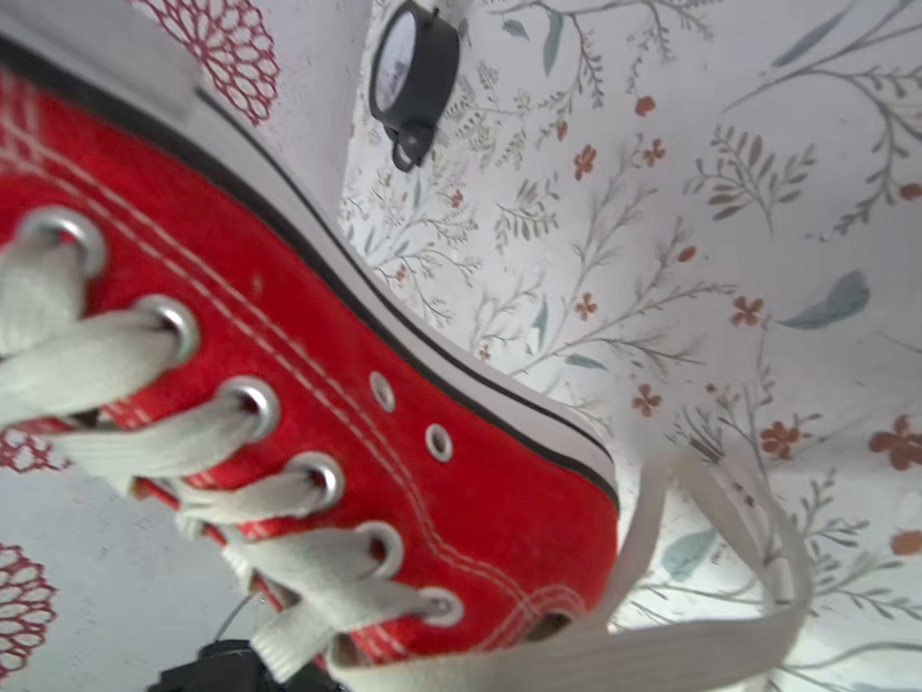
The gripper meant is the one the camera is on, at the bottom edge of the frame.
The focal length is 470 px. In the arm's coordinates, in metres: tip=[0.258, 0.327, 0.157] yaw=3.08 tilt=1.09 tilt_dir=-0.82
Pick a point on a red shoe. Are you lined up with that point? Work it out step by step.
Red shoe: pixel (120, 293)
Spot straight below the gripper: (768, 603)
Gap right in the picture: about 0.003 m
Gap up in the picture: about 0.059 m
Picture right, in the arm's axes = (cos(yaw), sin(yaw)) = (cos(3.08), sin(3.08)) = (-0.998, 0.062)
Picture up, in the arm's axes = (-sin(yaw), cos(yaw)) = (-0.062, -0.998)
Move = gap right * picture right + gap up * picture up = 0.003 * (-0.998, 0.062) + 0.059 * (-0.062, -0.998) = (-0.007, -0.059) m
Target = tip + move = (0.258, 0.327) + (-0.007, -0.059) = (0.251, 0.268) m
Distance to move = sqrt((-0.007)^2 + (-0.059)^2) = 0.059 m
Lined up (within 0.02 m)? 0.059 >= 0.02, so no
